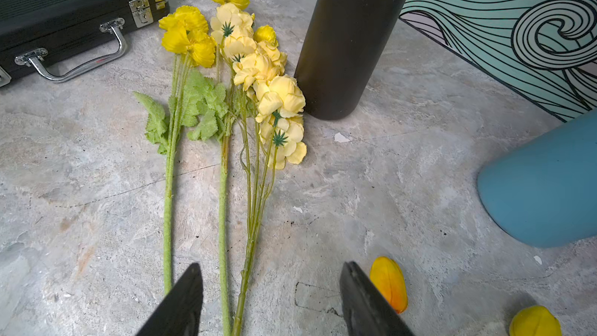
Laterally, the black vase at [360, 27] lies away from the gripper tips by 4 in right.
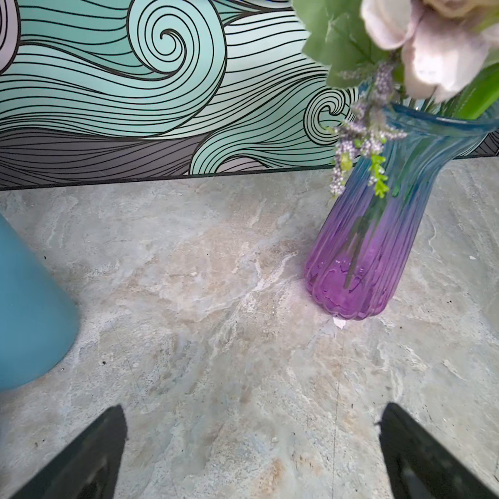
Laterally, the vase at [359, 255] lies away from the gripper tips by 4 in right.
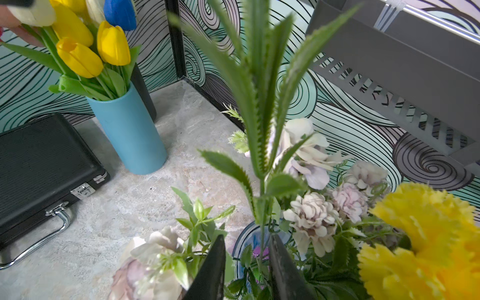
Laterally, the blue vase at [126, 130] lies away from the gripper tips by 9 in left.
